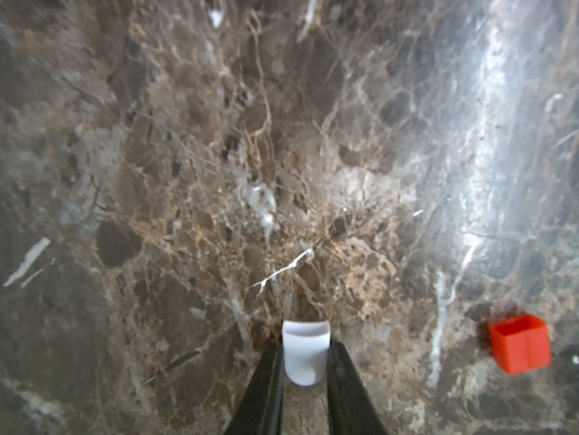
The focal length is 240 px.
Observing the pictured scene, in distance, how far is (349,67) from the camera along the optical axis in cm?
7.7

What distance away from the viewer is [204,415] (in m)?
0.105

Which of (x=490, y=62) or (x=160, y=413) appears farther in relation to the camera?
(x=160, y=413)

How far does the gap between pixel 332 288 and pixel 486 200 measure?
0.204ft

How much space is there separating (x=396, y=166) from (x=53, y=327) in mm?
142

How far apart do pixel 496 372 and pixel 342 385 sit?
75 millimetres

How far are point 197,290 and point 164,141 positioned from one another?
0.051 meters

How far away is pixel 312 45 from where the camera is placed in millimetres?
76

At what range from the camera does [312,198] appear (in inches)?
3.36

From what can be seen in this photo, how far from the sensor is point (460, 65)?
0.244 ft

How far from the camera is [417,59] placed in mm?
75

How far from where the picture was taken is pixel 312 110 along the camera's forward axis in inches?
3.14

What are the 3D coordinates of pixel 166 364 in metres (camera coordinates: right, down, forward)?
(-0.049, 0.056, 0.102)

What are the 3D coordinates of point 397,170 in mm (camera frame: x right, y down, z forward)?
(38, -15, 82)

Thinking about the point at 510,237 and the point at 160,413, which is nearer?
the point at 510,237

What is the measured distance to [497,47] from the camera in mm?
73

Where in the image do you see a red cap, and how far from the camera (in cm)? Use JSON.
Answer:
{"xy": [520, 343], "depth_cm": 8.3}

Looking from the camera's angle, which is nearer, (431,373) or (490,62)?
(490,62)
